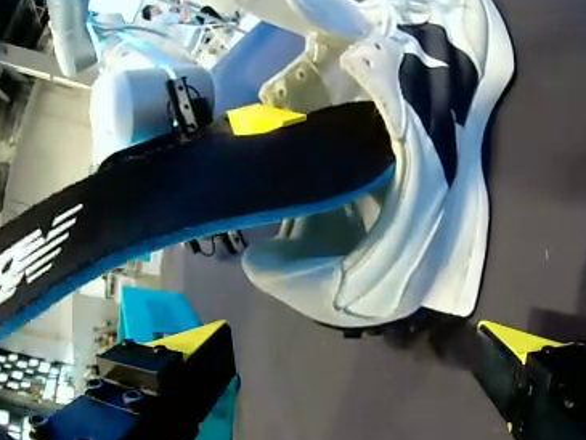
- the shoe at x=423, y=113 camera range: 14.5 centimetres.
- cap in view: No.
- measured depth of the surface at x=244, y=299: 43.2 centimetres.
